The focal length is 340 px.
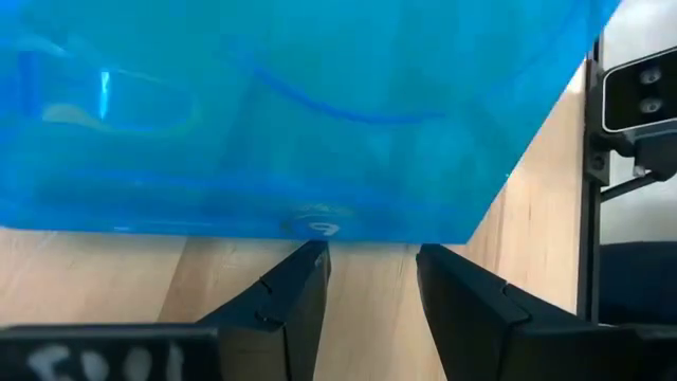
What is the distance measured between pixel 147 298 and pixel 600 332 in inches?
3.88

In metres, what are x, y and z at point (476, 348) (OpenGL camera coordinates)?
(0.027, -0.031, -0.068)

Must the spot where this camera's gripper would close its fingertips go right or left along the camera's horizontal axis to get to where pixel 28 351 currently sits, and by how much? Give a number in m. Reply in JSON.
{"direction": "left", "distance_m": 0.043}

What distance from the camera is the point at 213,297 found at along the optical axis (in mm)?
99

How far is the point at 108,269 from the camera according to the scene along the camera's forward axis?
9.0cm

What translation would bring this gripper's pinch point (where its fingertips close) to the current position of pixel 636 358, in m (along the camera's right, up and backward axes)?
(0.021, 0.002, 0.074)

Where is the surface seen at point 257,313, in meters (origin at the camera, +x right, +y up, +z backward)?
(-0.015, -0.022, -0.061)

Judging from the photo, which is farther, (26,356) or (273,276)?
(273,276)

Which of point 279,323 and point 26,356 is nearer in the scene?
point 26,356

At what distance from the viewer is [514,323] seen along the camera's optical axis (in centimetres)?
5.8

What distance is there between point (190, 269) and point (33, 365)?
0.208ft

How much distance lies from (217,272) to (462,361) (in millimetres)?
70

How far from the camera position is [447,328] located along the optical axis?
0.081m

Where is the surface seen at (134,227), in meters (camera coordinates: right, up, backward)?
(-0.057, -0.009, -0.093)

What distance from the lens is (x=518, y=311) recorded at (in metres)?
0.062

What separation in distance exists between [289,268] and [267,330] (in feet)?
0.090

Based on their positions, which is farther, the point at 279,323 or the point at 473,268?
the point at 473,268

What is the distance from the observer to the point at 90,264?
0.290 feet

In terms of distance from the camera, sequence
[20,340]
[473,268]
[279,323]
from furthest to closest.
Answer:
[473,268], [279,323], [20,340]

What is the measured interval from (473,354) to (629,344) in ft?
0.123

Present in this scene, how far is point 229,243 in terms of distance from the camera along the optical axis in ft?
0.343

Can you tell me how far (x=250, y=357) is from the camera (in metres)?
0.044

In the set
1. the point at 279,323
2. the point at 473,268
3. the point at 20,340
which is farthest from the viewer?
the point at 473,268

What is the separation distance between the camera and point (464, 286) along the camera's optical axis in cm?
7.3

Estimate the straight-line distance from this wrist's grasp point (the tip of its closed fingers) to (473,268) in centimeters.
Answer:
3.5
